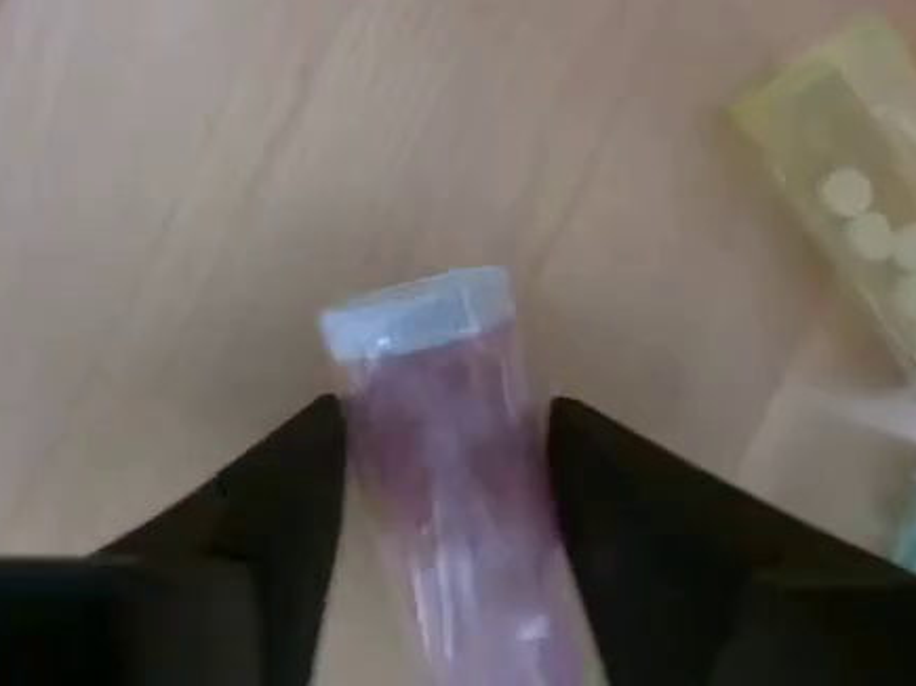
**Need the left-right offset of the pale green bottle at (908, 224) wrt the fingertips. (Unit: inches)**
2.9 right

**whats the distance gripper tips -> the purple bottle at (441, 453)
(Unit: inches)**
0.3

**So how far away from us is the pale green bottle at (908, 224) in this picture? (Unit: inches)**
4.3

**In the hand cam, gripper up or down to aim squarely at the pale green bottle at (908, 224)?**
up

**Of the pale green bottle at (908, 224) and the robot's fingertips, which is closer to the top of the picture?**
the pale green bottle at (908, 224)

